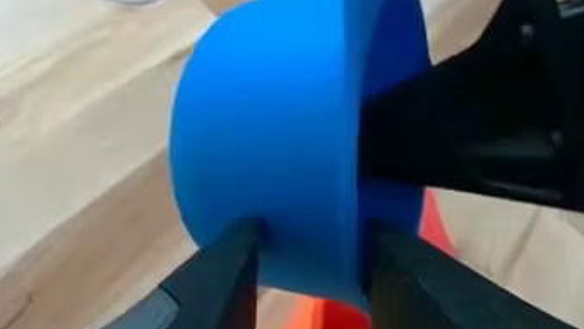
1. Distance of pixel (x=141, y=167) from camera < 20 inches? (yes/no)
yes
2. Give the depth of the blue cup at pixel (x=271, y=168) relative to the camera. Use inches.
4.3 inches
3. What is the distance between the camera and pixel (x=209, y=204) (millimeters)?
116 millimeters
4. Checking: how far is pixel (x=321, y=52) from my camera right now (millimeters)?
111 millimeters
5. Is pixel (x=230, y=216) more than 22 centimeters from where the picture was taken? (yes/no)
no
